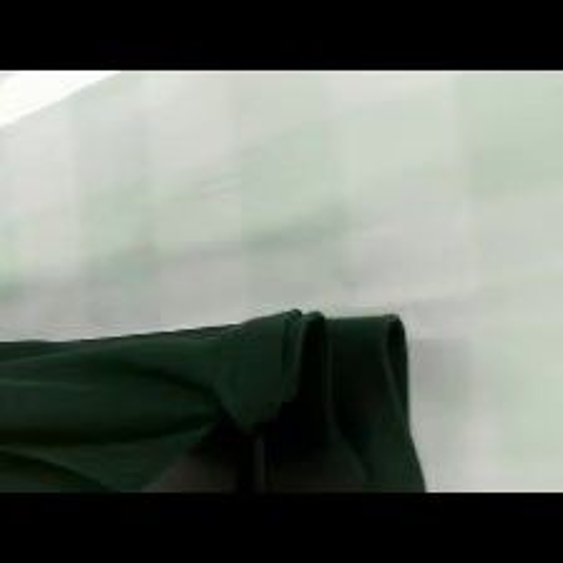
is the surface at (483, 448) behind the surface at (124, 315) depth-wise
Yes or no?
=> no
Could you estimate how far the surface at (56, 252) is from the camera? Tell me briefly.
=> Its depth is about 265mm.
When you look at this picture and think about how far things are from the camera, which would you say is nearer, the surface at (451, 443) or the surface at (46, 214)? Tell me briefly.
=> The surface at (451, 443), it seems.
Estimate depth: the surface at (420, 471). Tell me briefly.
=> That's 186mm.
